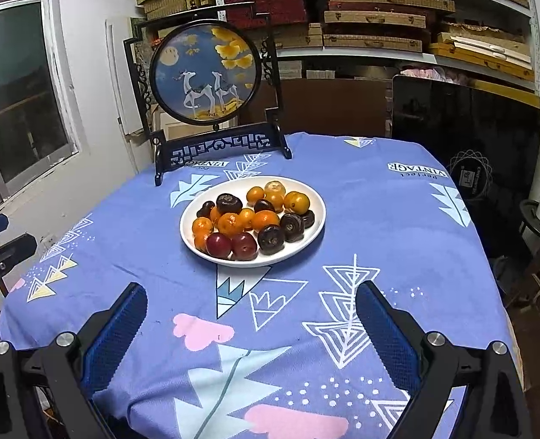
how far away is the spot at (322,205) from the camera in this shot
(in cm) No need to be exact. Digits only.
45
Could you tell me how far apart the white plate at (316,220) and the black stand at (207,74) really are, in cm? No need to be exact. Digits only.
50
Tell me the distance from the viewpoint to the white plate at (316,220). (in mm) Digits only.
444
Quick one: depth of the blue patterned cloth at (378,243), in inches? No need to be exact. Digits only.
16
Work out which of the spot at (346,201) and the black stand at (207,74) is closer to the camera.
spot at (346,201)
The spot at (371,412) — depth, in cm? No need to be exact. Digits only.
19
